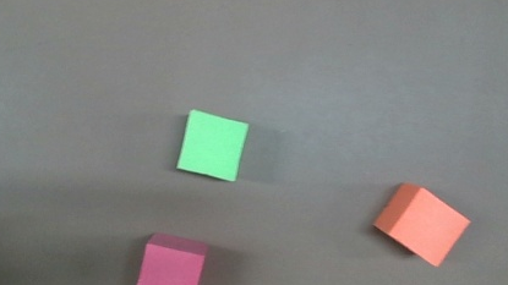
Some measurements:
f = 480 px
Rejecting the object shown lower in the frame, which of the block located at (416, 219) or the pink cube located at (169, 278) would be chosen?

the block

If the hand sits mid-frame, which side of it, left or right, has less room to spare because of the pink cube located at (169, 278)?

left

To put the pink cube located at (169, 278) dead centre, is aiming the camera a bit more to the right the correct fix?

no

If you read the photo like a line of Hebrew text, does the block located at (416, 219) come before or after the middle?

before

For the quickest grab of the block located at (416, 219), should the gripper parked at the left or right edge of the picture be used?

right

